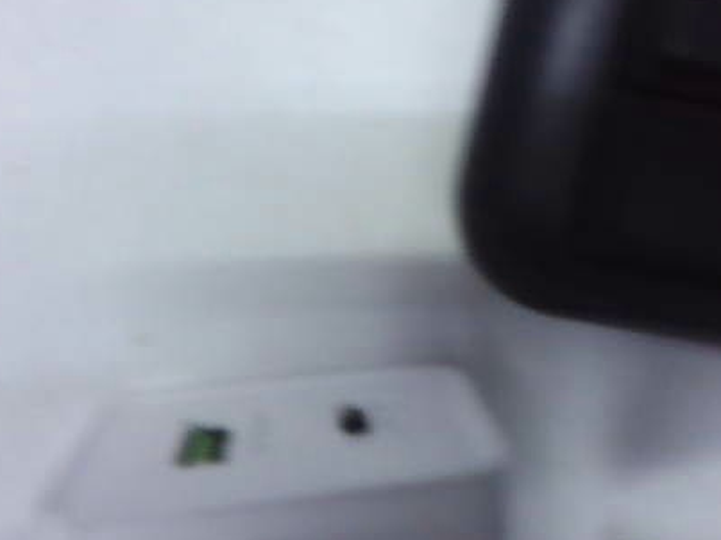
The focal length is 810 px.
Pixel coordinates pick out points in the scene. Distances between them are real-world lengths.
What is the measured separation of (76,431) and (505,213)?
60 millimetres

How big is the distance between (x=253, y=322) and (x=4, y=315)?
0.03 metres

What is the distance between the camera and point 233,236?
0.336 ft

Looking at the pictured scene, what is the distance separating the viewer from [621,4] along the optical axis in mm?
86

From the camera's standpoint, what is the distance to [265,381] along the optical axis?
0.351ft

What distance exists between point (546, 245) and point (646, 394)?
0.04 meters

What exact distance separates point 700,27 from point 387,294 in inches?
1.95

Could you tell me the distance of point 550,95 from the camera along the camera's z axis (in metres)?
0.09

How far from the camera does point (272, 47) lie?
0.320ft

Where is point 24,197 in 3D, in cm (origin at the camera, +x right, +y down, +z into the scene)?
(-3.9, -0.9, 9.9)

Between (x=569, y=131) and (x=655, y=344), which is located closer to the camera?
(x=569, y=131)

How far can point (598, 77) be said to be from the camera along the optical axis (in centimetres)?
8.8

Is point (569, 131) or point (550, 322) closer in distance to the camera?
point (569, 131)

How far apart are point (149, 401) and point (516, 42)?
0.06 metres

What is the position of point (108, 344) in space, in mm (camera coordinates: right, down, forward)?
(-31, 9, 104)

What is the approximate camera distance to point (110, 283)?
0.10m

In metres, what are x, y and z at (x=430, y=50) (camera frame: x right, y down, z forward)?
(0.009, -0.027, 0.099)

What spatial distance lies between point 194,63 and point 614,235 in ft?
0.17

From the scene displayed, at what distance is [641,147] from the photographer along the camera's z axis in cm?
8.9

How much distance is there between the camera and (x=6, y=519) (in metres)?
0.11
